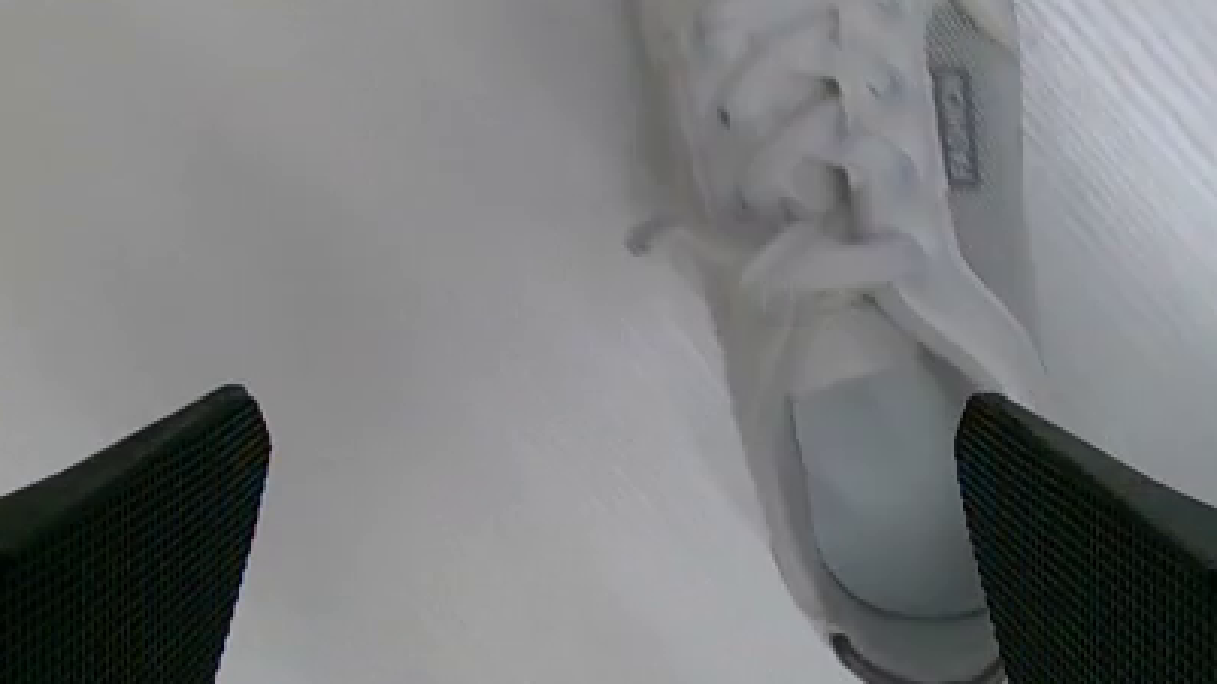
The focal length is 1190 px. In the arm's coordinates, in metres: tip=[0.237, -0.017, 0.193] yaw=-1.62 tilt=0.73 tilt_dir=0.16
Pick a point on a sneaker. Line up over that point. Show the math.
Sneaker: at (824, 16)
Where the gripper would land: (705, 284)
Offset right in the image: about 0.023 m
Offset up in the image: about 0.057 m
Image right, in the arm's axes = (cos(yaw), sin(yaw)) = (cos(-1.62), sin(-1.62)) = (-0.049, -0.999)
Image up, in the arm's axes = (-sin(yaw), cos(yaw)) = (0.999, -0.049)
Move = offset right * image right + offset up * image up = 0.023 * (-0.049, -0.999) + 0.057 * (0.999, -0.049) = (0.056, -0.026) m
Goal = tip + move = (0.237, -0.017) + (0.056, -0.026) = (0.293, -0.043) m
Length of the move = sqrt(0.056^2 + (-0.026)^2) = 0.062 m
Lined up before the move (within 0.02 m)? 0.062 >= 0.02, so no
